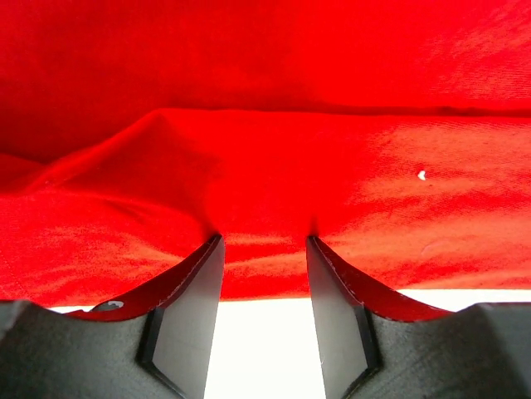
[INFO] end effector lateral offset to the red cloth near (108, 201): left by 0.061 m
